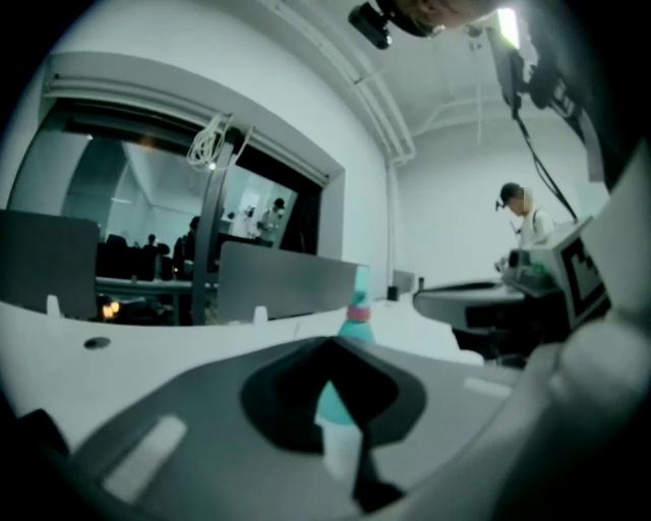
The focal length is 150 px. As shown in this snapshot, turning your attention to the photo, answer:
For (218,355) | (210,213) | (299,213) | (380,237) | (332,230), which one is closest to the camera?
(218,355)

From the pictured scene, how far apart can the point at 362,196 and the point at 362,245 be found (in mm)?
466

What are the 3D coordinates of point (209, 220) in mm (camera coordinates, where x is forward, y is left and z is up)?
(636, 581, 200)

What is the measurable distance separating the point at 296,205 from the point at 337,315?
3.610 ft

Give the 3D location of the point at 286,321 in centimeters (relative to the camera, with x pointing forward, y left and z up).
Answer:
(51.2, 14.2, -21.4)

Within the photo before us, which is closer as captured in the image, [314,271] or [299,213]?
[314,271]

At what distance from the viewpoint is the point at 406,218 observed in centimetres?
210.8

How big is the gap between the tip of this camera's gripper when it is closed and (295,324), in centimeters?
43.8

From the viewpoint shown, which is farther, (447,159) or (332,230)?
(447,159)

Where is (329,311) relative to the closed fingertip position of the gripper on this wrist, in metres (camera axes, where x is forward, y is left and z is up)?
(0.584, -0.004, -0.186)

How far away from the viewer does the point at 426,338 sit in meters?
0.401

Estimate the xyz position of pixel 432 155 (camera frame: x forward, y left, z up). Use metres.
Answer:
(1.829, -1.662, 1.656)

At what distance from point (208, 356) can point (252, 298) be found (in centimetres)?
22.8

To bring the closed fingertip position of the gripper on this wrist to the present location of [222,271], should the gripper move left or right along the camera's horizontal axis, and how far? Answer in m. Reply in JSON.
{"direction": "left", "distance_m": 0.301}

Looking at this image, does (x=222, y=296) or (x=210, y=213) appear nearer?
(x=222, y=296)

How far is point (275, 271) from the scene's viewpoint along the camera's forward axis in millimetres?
501

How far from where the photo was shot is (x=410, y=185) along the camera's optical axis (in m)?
2.078

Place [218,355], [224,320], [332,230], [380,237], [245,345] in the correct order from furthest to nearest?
1. [380,237]
2. [332,230]
3. [224,320]
4. [245,345]
5. [218,355]

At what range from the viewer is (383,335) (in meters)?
0.439

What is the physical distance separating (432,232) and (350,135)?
160.3 centimetres

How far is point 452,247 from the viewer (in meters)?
1.671

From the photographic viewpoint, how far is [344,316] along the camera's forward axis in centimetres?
63.8

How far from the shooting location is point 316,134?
88.5 cm

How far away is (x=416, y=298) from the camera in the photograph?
0.132 m

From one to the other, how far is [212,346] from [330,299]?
507 mm

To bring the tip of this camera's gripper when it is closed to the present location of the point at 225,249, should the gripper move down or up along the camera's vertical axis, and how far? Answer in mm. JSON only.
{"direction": "up", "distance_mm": 84}

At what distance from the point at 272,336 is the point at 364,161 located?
69.13 inches
